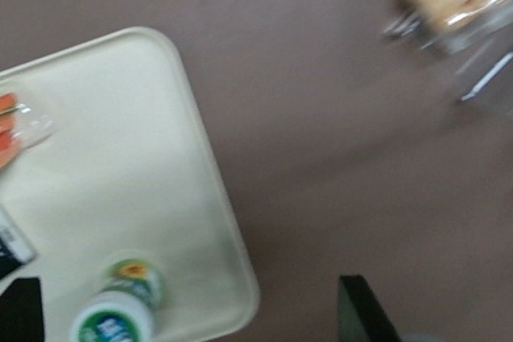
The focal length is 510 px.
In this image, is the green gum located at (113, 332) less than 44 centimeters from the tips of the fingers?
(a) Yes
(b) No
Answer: (a)
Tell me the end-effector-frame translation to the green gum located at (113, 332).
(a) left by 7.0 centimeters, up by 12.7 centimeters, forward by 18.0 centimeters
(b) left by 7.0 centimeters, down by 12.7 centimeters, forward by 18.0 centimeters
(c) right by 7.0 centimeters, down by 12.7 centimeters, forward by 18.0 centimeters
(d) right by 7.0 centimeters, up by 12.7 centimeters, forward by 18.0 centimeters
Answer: (b)
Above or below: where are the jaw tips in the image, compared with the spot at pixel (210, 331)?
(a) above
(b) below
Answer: (a)
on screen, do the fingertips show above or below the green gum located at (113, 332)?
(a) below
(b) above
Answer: (b)
